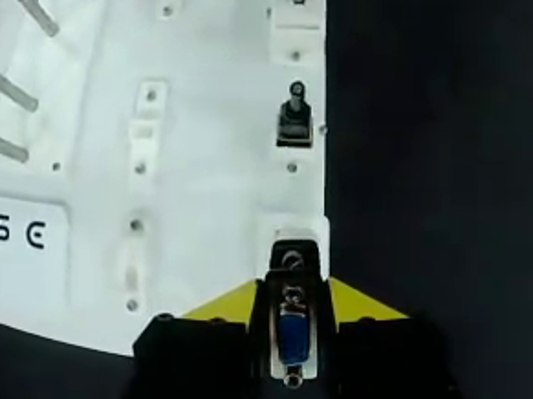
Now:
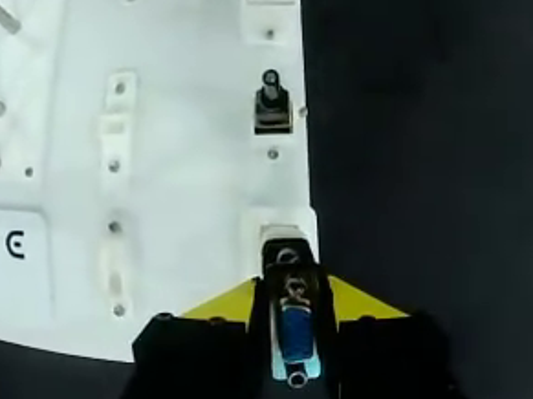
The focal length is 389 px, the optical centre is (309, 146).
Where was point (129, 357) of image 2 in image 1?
[132, 355]
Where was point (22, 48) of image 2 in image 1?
[59, 50]
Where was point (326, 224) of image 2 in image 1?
[339, 233]
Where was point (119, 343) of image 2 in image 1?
[127, 338]
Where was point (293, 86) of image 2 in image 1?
[315, 105]
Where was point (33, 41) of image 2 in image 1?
[70, 45]
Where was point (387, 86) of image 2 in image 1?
[403, 111]
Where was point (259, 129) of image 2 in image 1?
[280, 141]
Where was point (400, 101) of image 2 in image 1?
[414, 125]
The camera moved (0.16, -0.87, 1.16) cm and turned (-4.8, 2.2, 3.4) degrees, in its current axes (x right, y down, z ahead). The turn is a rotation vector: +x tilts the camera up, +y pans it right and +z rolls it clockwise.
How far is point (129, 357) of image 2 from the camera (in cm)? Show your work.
In image 1: (132, 355)
Lens distortion: too large to triangulate
Depth by eye ≈ 15.7 cm
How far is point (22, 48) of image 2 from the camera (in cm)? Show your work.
In image 1: (59, 50)
Lens distortion: too large to triangulate
Depth by eye ≈ 17.1 cm
